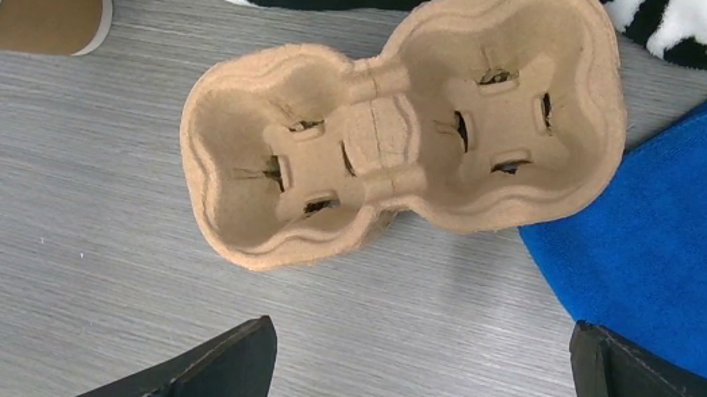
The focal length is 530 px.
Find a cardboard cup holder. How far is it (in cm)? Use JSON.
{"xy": [483, 123], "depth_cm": 27.4}
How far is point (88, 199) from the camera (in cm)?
36.3
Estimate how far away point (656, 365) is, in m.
0.108
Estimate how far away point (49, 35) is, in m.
0.302
